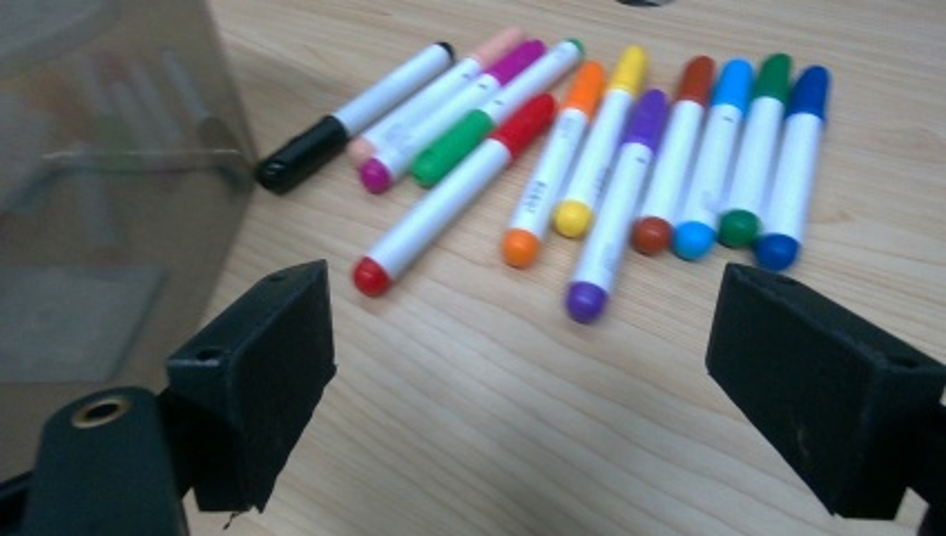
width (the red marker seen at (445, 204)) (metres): 0.015
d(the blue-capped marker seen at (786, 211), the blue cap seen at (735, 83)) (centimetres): 8.4
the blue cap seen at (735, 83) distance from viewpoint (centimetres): 23.5
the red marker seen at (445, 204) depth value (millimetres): 199
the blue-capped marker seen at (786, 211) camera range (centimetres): 18.6
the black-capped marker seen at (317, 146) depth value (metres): 0.225
